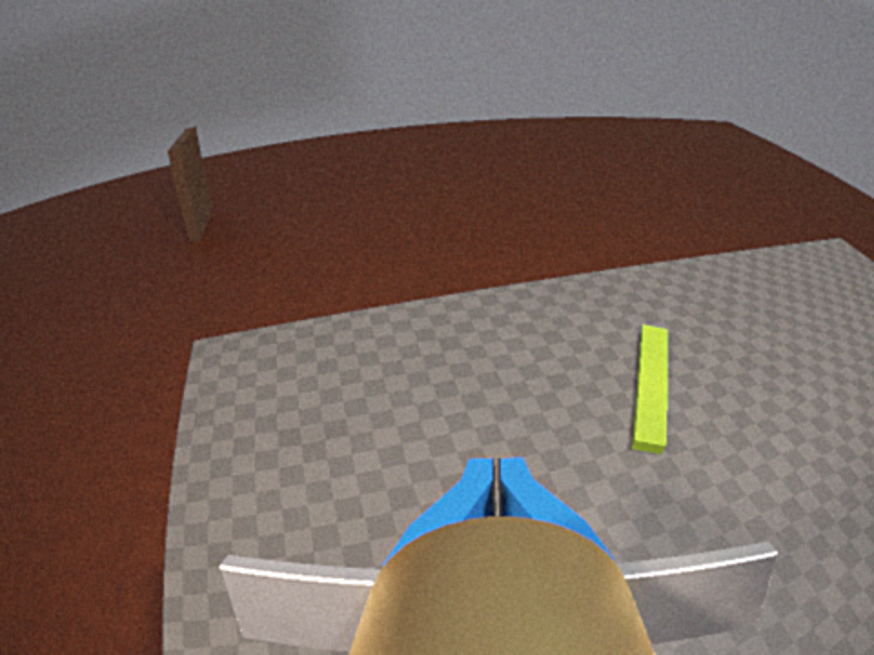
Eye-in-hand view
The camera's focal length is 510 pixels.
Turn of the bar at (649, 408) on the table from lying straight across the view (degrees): 70°
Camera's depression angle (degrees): 38°
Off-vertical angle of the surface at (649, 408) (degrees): 89°
